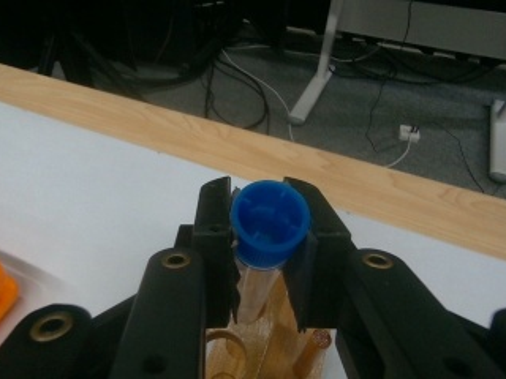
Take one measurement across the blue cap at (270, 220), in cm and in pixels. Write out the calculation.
Actual span ≈ 2.2 cm
Edges: (270, 180), (270, 267)
Apparent span = 267 - 180 = 87 px
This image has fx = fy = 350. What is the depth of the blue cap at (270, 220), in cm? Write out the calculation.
Distance from the camera = focal length × actual span / apparent span = 350 × 2.2 / 87 = 8.9 cm
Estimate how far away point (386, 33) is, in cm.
139.3
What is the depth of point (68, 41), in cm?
141.3
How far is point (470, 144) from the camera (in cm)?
131.9
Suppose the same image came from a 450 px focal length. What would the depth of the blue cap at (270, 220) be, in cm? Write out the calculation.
Distance from the camera = focal length × actual span / apparent span = 450 × 2.2 / 87 = 11.4 cm
